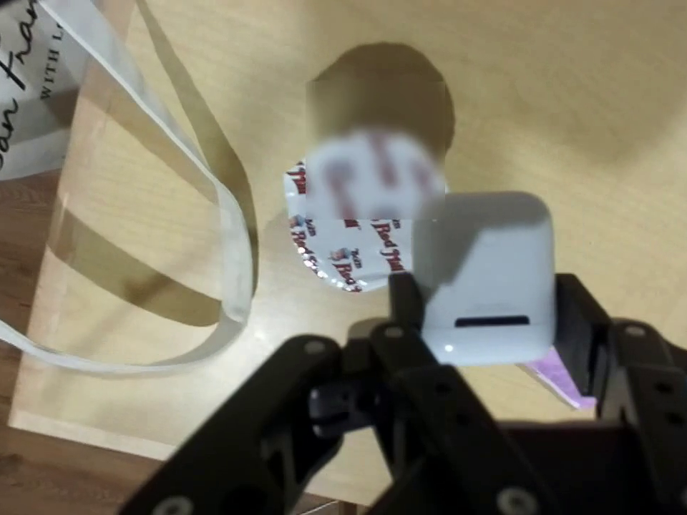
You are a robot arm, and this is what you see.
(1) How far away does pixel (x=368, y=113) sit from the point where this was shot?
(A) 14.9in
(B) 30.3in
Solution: (A) 14.9in
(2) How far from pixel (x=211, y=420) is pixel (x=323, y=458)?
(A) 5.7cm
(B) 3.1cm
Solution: (B) 3.1cm
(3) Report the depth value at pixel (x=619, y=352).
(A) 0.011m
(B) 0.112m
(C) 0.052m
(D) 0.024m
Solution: (B) 0.112m
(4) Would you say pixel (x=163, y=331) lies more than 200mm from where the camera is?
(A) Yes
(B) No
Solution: (A) Yes
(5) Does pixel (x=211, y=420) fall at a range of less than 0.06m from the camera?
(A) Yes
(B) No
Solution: (B) No
